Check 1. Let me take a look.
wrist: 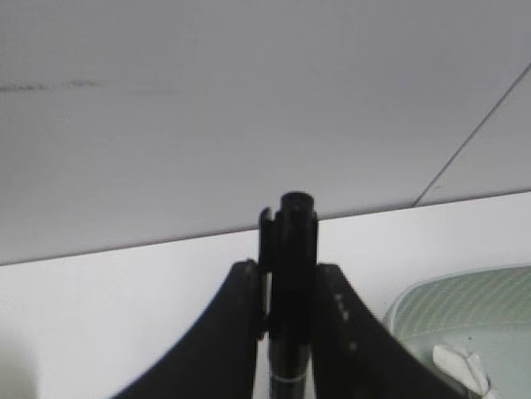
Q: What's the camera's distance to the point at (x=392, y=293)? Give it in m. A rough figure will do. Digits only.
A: 0.36
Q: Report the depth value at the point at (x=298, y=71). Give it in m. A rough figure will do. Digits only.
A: 0.23
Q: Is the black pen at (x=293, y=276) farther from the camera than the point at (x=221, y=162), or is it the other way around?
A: point at (x=221, y=162)
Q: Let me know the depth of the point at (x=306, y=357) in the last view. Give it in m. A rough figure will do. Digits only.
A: 0.12
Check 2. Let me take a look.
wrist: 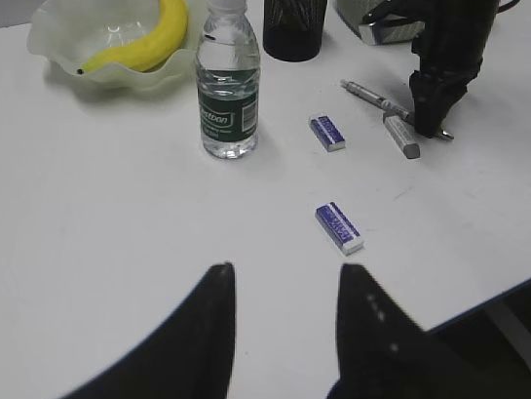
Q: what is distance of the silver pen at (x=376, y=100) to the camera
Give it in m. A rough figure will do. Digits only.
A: 0.55
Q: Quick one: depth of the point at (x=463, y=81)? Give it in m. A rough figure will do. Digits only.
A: 0.46
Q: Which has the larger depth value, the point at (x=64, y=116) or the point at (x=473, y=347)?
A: point at (x=473, y=347)
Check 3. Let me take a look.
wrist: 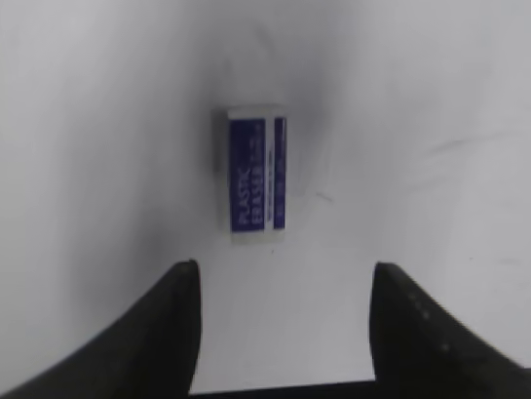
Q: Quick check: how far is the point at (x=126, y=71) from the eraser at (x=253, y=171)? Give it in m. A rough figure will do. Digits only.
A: 0.05
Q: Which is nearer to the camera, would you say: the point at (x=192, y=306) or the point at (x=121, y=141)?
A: point at (x=192, y=306)
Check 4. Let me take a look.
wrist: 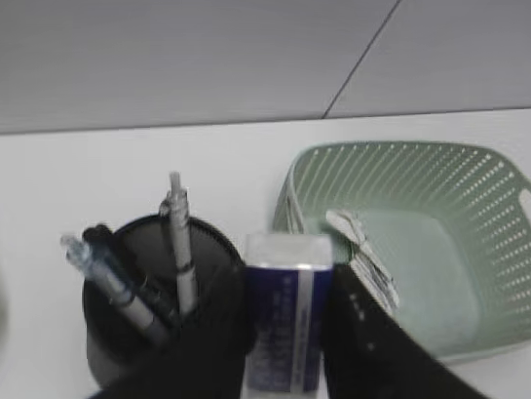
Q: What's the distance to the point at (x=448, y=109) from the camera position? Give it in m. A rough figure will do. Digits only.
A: 0.54
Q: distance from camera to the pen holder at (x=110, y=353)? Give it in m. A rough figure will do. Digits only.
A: 0.23
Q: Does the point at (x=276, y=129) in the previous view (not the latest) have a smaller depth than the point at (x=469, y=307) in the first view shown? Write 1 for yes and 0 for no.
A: 1
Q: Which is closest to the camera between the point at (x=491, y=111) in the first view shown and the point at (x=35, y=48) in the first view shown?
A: point at (x=35, y=48) in the first view shown
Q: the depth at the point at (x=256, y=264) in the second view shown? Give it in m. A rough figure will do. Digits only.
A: 0.41
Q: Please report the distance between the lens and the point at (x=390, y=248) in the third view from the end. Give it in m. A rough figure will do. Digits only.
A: 0.43
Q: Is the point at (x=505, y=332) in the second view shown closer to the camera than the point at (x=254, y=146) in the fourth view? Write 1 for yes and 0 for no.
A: 0
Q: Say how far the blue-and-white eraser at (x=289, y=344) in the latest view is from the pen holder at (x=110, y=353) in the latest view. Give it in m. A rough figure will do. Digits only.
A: 0.14
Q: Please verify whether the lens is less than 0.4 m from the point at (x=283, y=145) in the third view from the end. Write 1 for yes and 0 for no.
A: 0
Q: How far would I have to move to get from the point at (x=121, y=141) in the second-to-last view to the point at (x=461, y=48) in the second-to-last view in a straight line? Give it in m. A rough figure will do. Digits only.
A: 0.12
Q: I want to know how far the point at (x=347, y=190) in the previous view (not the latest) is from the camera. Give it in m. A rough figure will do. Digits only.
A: 0.18
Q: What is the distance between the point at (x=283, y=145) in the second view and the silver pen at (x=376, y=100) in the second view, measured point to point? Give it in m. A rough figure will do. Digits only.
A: 0.13
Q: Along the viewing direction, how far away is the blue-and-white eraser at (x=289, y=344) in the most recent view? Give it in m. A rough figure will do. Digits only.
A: 0.11
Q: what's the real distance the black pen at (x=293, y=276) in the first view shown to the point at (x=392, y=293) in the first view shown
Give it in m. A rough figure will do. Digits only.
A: 0.27
